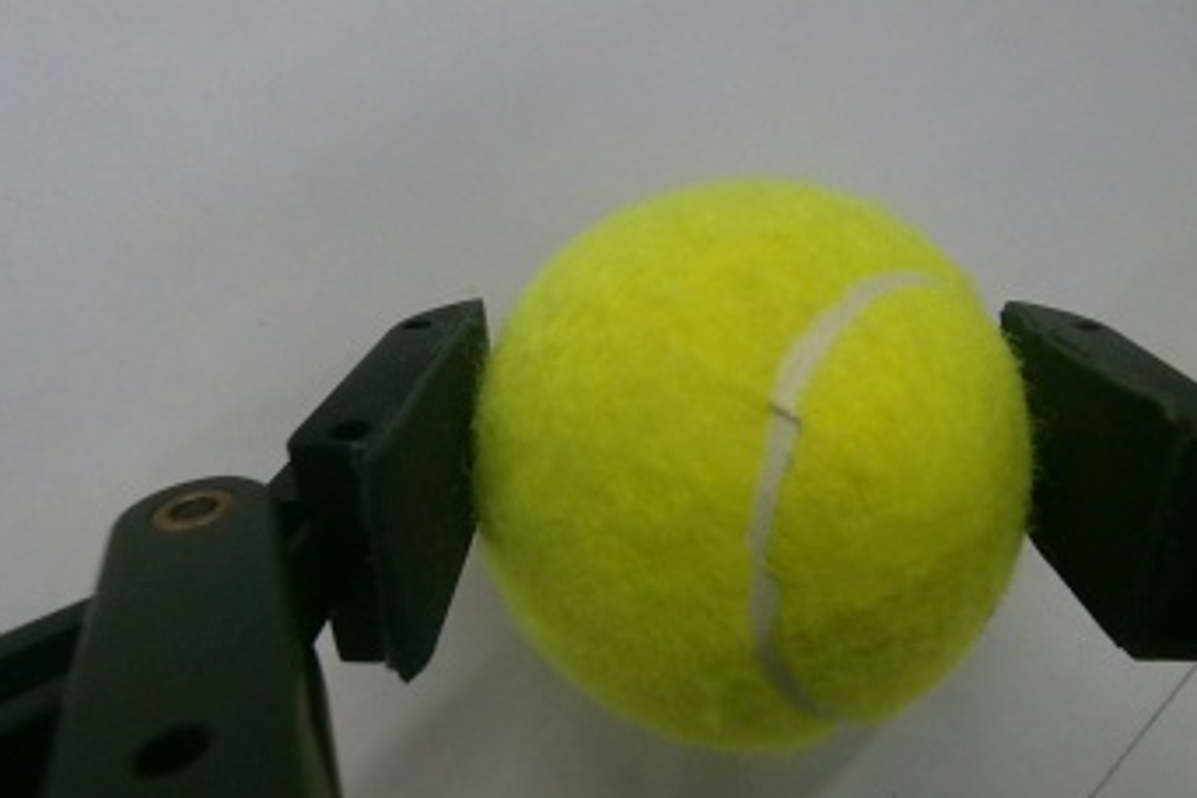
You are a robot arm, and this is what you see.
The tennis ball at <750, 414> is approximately 54mm in width.
